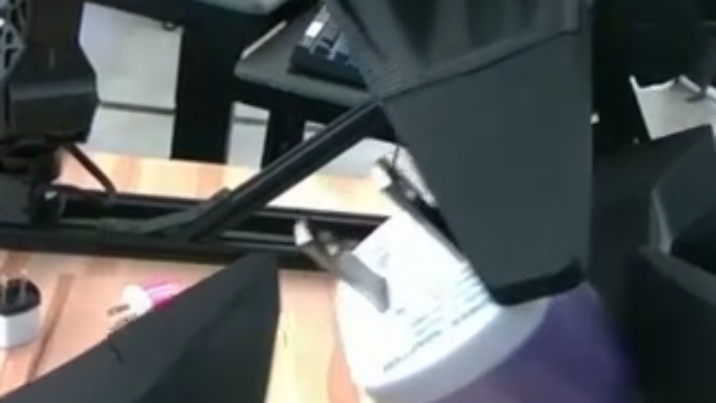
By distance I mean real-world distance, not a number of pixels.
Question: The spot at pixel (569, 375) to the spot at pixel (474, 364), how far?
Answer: 0.5 inches.

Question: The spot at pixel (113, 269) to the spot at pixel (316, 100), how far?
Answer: 13.5 inches.

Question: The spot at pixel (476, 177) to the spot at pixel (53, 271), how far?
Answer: 21.3 inches.

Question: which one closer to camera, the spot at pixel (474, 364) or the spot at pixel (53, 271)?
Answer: The spot at pixel (474, 364).

